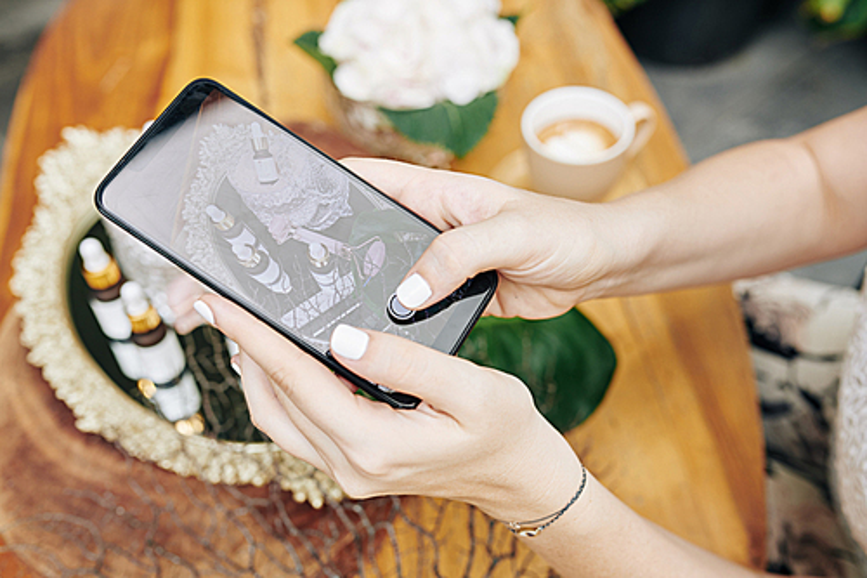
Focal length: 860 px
[request] Grasp planning: width of the white coffee cup?
Options: 9 cm | 5 cm
[reply] 9 cm
[request] Grasp planning: width of the serum dropper bottle at <160, 358>? Roughly is fine.
[reply] 3 cm.
[request] Give an estimate of the overall length of the gold tray.
Options: 30 cm | 46 cm
[reply] 30 cm
[request] Check the length of the serum dropper bottle at <160, 358>.
Options: 46 cm | 98 cm | 10 cm | 21 cm
[reply] 10 cm
